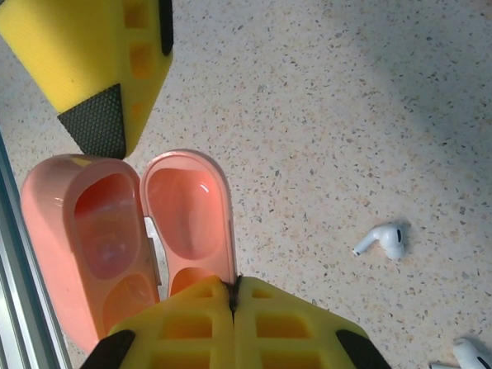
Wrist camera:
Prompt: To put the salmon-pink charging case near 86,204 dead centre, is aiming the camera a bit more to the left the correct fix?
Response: Yes

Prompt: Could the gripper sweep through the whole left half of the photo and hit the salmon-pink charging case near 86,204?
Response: Yes

